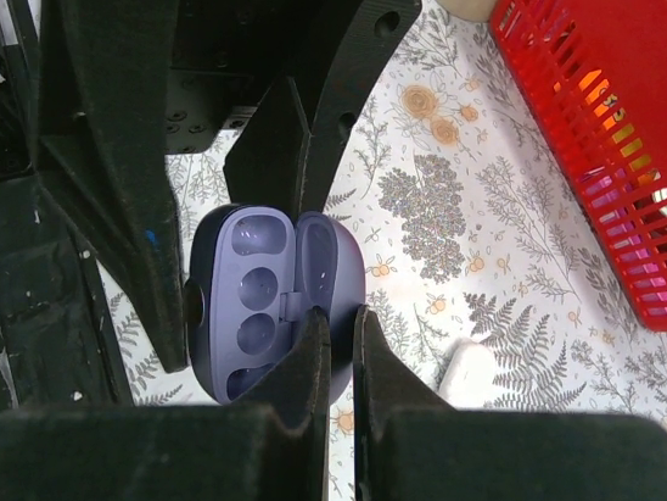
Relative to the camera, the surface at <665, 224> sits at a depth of 0.40 metres.
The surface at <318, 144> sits 0.14 metres from the camera.
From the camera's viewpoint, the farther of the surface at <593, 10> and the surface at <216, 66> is the surface at <593, 10>.
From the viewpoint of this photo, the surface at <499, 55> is 0.54 metres away.
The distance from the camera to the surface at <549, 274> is 0.47 metres.
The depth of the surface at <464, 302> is 0.44 metres.
